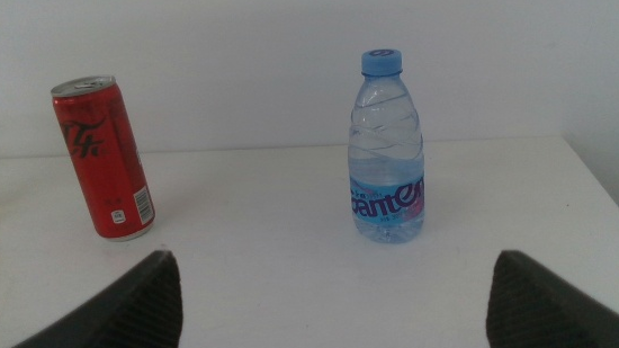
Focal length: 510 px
Query: Find the depth of the red can seen at (89,107).
Result: 42 centimeters.
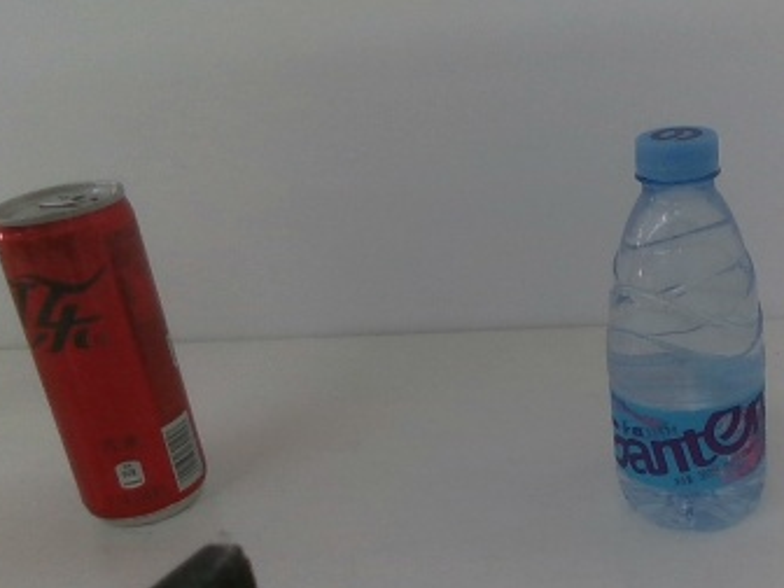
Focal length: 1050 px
Query: Find the depth of the red can seen at (71,250).
Result: 42 centimeters.
